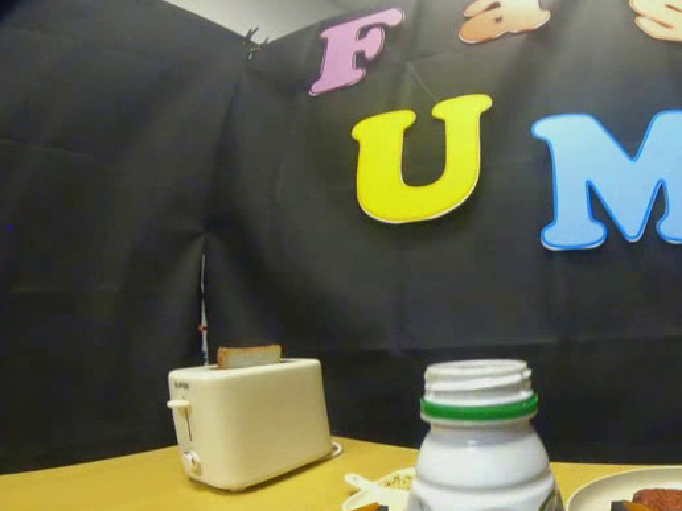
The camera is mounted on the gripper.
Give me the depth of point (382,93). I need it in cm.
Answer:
96.1
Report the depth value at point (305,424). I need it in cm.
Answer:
57.0
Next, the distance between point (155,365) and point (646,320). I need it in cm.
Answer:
106.4
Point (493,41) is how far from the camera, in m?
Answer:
0.820
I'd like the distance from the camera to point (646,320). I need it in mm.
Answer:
516
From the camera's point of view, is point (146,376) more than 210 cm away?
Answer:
Nope
